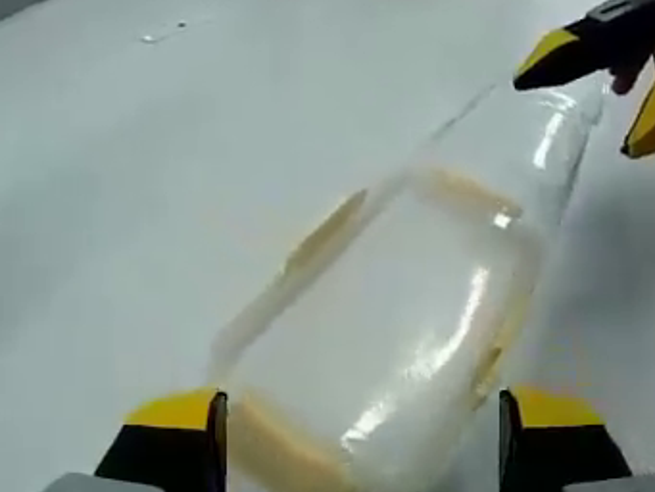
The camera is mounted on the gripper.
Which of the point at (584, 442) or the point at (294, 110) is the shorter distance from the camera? the point at (584, 442)
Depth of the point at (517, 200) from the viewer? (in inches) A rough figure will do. around 10 inches
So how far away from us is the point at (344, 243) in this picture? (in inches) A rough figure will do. around 9 inches
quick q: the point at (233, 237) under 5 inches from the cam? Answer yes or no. no
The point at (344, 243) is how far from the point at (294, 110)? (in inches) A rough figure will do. around 6 inches
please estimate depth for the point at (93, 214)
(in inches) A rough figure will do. around 9 inches
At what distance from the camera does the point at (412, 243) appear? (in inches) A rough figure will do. around 9 inches
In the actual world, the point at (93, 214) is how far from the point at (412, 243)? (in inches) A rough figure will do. around 8 inches
